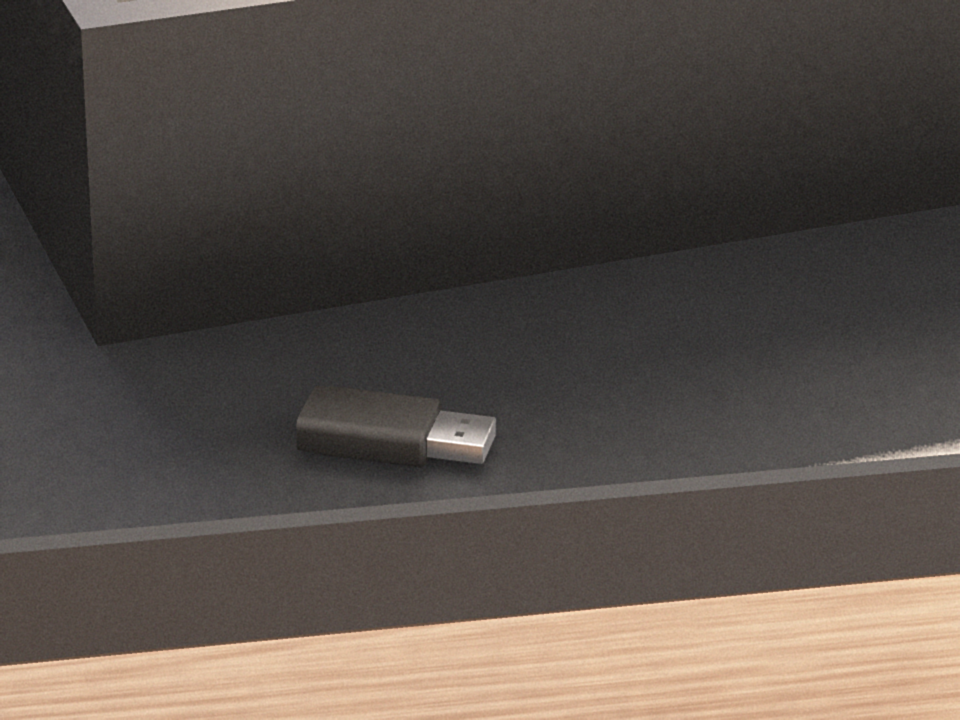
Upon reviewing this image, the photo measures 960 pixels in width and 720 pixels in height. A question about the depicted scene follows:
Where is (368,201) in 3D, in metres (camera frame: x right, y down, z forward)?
(-0.024, -0.035, 0.770)

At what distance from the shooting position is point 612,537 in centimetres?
72.0

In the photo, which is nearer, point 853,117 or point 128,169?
point 128,169

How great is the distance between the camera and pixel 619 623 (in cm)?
200.5

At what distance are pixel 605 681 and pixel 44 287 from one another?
119.6 cm

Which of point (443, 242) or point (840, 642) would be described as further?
point (840, 642)

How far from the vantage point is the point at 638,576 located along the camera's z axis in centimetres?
72.5

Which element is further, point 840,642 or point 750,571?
point 840,642

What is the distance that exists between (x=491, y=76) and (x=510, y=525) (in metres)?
0.11

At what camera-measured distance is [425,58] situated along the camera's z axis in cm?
75.8

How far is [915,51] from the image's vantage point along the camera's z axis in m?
0.80

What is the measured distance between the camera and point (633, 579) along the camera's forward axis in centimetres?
72.6

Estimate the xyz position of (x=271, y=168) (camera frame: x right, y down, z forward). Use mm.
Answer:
(-45, -41, 758)

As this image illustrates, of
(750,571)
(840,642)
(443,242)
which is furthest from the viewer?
(840,642)

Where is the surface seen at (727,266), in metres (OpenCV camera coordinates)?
(0.056, -0.021, 0.798)

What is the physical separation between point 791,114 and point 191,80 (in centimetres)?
14.3

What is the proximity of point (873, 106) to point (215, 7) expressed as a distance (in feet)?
0.53

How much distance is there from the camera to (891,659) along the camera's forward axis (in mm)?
1976

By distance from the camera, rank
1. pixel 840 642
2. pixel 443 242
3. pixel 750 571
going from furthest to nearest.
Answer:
pixel 840 642, pixel 443 242, pixel 750 571

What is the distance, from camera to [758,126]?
796 mm

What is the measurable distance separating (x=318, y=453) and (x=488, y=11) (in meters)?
0.11

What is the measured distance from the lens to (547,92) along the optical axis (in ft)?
2.54

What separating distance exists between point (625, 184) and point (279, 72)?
9.0 cm
